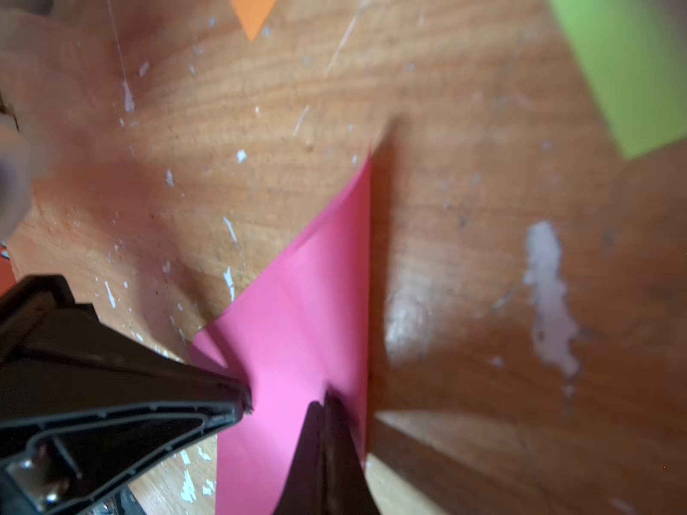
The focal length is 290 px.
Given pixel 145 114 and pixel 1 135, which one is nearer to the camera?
pixel 1 135

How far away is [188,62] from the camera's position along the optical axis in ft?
0.330

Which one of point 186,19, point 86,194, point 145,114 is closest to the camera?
point 186,19

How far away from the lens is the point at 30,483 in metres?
0.091

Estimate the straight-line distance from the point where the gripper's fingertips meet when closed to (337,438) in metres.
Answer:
0.021

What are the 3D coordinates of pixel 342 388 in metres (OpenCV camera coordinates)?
(-0.001, 0.038, 0.092)

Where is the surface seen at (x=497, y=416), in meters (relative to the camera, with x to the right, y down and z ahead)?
(0.035, 0.034, 0.071)

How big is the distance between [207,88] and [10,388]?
0.369 ft

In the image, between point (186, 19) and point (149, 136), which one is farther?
point (149, 136)

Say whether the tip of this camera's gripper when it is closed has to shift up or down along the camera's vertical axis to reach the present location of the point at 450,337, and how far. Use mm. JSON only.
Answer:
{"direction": "up", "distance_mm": 31}

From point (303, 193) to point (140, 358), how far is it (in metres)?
0.089

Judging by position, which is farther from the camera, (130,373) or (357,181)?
(130,373)

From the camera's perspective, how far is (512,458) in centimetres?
7.1

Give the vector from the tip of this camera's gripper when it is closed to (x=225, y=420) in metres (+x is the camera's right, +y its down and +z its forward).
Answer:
(-0.044, 0.016, 0.024)

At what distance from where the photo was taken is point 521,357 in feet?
0.213

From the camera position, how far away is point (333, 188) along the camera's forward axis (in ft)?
0.263

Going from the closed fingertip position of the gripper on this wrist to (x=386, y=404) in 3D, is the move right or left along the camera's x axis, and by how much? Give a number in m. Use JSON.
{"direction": "right", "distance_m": 0.018}

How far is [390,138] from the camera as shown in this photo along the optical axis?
6.9cm

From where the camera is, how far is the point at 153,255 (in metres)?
0.149

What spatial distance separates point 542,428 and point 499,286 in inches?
1.19

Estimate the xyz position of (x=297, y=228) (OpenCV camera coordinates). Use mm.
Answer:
(-15, -9, 90)

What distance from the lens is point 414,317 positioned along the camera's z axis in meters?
0.076

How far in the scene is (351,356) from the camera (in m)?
0.087

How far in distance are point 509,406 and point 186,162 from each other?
5.16 inches

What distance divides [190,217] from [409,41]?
104 mm

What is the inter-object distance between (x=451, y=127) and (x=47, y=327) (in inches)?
5.92

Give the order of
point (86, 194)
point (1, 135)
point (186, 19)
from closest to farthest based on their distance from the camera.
point (1, 135), point (186, 19), point (86, 194)
